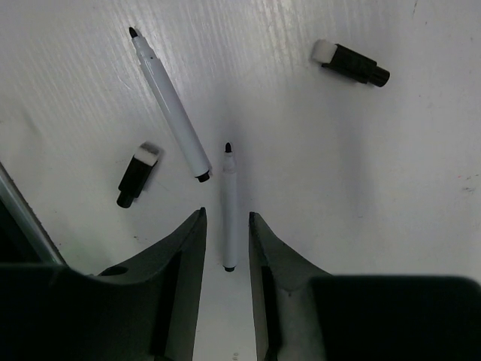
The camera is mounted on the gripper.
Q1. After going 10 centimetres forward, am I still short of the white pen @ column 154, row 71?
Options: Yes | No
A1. No

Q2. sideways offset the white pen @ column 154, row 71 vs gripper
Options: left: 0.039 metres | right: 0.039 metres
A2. left: 0.039 metres

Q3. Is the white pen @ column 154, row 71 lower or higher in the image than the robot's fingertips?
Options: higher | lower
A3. higher

